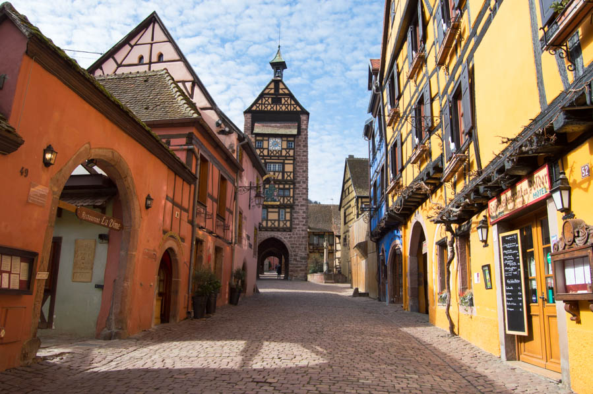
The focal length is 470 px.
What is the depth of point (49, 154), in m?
5.46
